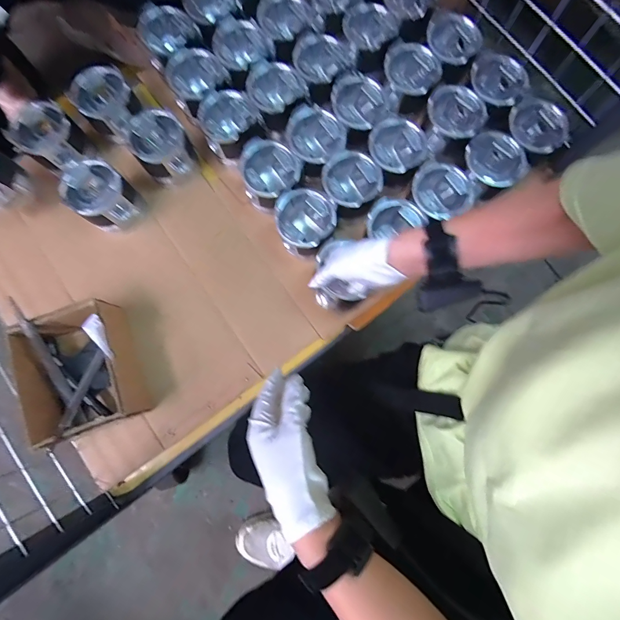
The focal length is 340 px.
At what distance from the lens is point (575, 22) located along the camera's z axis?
1.696ft

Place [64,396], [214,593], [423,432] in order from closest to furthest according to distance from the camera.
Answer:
[423,432] < [64,396] < [214,593]

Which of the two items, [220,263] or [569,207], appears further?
[220,263]

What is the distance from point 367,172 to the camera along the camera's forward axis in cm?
57.8

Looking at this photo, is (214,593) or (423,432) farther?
(214,593)

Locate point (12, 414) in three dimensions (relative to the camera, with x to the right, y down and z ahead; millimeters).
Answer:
(-453, 159, 524)

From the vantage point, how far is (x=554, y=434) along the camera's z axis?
205mm

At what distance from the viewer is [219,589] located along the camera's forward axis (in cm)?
71.3

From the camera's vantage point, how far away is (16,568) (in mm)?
394

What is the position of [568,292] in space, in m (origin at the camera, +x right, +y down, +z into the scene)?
(0.178, -0.012, 0.238)

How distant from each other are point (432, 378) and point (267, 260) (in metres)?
0.360

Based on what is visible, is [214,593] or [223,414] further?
[214,593]

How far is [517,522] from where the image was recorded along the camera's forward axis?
0.224 meters

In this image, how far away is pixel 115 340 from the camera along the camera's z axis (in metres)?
0.593

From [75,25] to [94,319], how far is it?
2.784ft

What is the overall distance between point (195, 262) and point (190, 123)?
0.285 m

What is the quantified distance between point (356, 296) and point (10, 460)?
0.536 metres

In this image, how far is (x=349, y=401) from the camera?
494 mm

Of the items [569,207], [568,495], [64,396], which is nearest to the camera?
[568,495]

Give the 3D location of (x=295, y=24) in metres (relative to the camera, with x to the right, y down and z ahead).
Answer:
(-0.027, -0.536, 0.644)

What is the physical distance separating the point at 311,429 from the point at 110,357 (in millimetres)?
326

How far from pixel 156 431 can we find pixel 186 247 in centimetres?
33.4

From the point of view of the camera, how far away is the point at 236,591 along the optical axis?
0.707 metres
